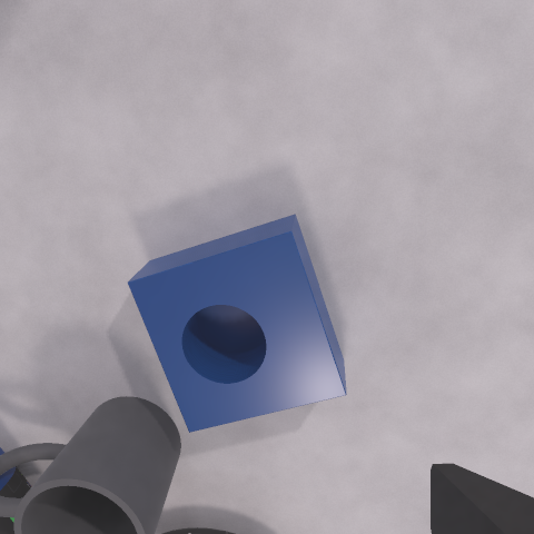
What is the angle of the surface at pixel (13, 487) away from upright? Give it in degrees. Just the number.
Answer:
3
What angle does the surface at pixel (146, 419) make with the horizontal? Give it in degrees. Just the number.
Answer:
88
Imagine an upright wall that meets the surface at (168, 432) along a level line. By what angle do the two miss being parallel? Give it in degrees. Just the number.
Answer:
2
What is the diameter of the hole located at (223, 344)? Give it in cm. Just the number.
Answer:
4.4
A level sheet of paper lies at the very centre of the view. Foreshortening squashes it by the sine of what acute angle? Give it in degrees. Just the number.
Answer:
73
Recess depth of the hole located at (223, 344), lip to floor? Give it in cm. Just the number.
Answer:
3.8
